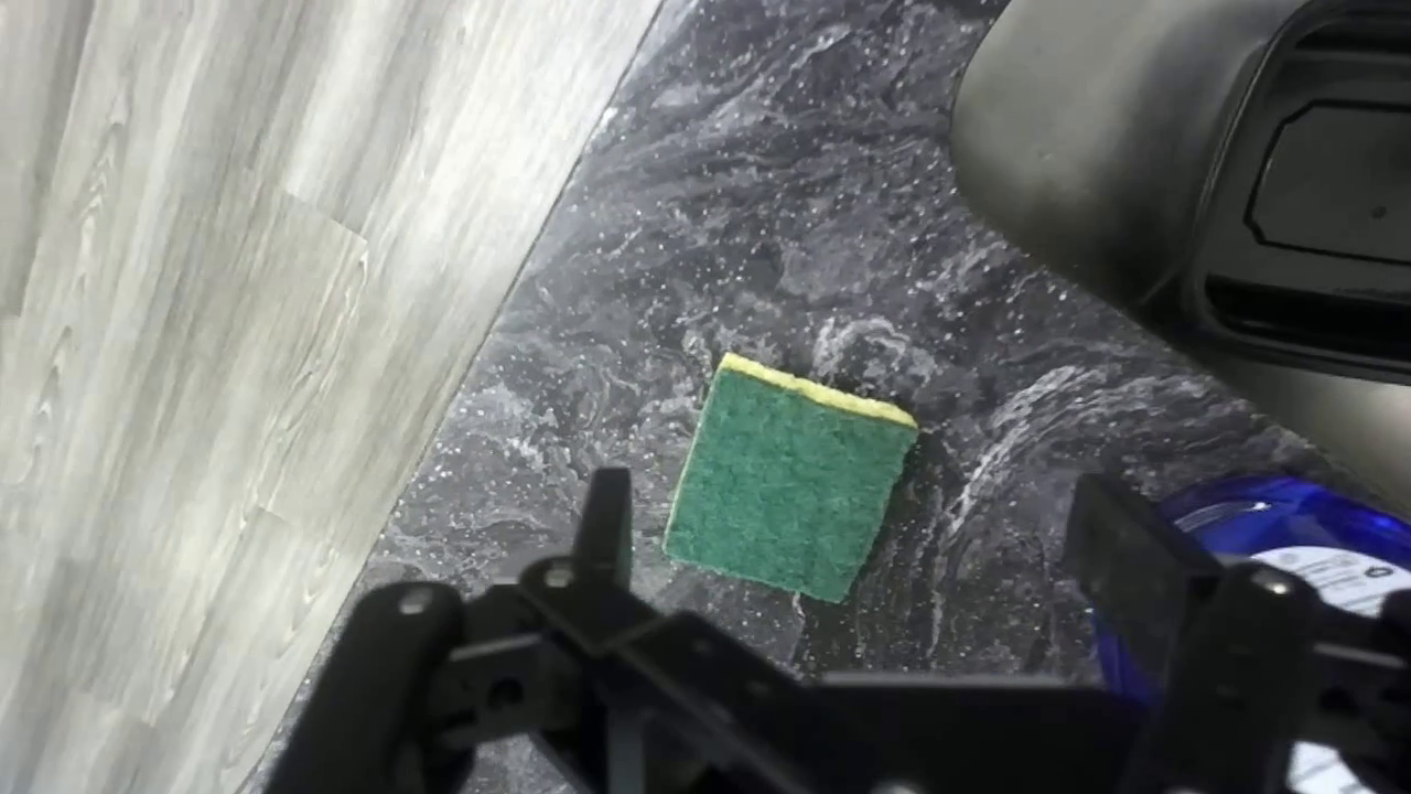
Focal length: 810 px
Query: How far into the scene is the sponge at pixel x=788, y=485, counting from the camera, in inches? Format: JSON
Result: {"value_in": 11.2}
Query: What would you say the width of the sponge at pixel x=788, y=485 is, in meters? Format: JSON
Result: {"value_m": 0.072}
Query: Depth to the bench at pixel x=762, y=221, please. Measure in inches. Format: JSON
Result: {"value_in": 10.4}
